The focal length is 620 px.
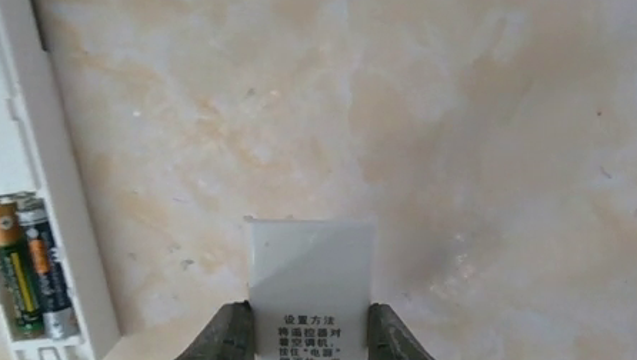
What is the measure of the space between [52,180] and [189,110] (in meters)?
0.047

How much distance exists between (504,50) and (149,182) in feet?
0.390

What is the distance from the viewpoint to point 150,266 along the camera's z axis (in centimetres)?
21.1

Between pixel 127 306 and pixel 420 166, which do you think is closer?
pixel 420 166

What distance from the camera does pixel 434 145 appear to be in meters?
0.191

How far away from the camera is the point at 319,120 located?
0.638ft

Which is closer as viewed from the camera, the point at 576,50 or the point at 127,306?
the point at 576,50

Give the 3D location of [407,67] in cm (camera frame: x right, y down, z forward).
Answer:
(2.7, -3.3, 18.8)

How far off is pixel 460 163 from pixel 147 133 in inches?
3.94

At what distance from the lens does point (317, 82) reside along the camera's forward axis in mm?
192

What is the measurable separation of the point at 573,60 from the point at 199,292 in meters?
0.140

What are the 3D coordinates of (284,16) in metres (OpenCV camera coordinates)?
(-0.010, -0.049, 0.190)

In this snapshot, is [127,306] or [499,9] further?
[127,306]

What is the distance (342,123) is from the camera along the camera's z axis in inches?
7.62

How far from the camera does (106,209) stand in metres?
0.209

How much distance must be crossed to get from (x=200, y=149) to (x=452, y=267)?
90 millimetres

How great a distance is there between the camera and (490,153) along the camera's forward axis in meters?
0.190

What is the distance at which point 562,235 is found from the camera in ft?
0.629

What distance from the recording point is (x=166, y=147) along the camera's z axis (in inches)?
7.95

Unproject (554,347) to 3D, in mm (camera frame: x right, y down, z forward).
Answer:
(78, 56, 199)

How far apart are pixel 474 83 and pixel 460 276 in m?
0.061
